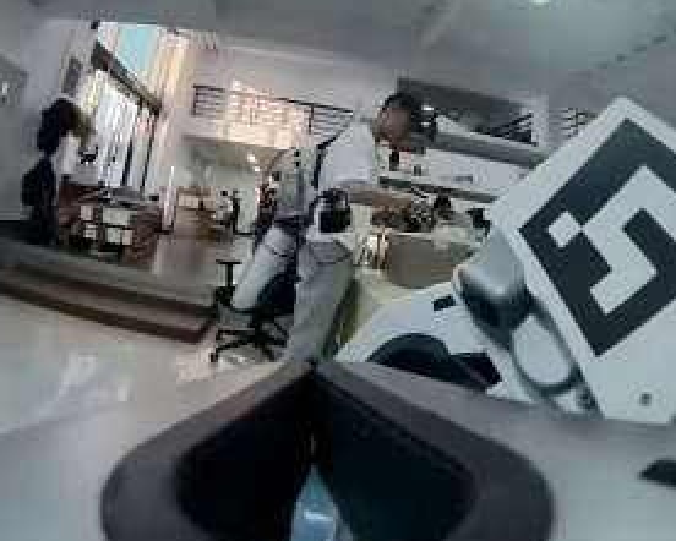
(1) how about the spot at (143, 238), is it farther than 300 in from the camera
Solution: No.
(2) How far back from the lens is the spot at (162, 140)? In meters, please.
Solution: The spot at (162, 140) sits about 4.409 m away.
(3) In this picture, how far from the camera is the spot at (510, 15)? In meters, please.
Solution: The depth is 2.459 m.
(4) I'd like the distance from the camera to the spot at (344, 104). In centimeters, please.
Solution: Estimated at 470.8 cm.
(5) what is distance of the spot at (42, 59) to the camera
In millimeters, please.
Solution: It's roughly 2708 mm from the lens.
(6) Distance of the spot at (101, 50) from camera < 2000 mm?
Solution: No.
